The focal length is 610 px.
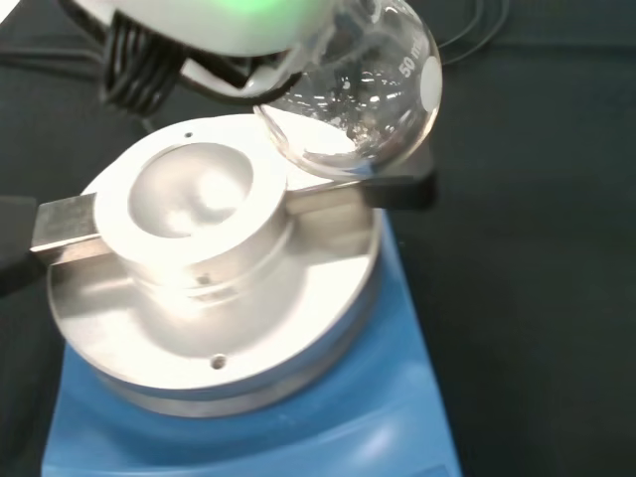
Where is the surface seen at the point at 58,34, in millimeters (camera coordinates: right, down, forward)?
(-223, -175, 521)

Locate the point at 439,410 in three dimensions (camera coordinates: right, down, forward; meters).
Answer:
(0.044, 0.064, 0.228)

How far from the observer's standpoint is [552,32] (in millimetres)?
443

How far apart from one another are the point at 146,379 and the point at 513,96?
304mm

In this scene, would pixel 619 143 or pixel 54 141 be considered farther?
pixel 54 141

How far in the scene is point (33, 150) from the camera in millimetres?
439

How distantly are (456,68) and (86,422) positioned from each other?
1.081 ft

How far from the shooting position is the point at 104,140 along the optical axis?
436 millimetres

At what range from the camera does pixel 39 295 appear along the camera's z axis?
0.36 m

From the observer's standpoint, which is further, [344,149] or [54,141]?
[54,141]

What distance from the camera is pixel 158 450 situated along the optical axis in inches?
9.47

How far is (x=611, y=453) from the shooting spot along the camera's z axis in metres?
0.27

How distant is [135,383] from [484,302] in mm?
183

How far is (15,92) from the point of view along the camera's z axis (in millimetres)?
482

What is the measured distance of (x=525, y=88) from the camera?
0.41m

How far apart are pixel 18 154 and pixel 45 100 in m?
0.06

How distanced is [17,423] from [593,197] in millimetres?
337

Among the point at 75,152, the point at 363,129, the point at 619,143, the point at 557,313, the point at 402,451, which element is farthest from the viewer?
the point at 75,152

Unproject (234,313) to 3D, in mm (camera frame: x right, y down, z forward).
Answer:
(-34, 29, 241)

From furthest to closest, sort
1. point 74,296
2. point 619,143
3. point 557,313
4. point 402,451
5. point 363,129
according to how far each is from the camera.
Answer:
point 619,143 > point 557,313 > point 74,296 > point 402,451 > point 363,129

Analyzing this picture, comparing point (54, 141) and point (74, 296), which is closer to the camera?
point (74, 296)

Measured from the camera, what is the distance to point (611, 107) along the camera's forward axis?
15.45 inches

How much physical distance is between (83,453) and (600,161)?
0.32m
